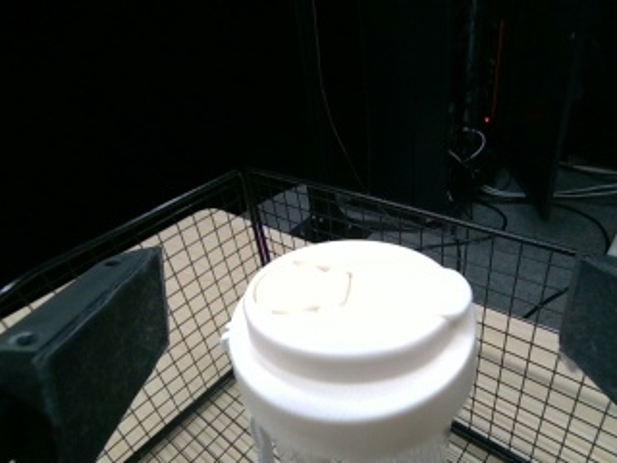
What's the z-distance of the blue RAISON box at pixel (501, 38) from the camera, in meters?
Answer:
Not in this picture.
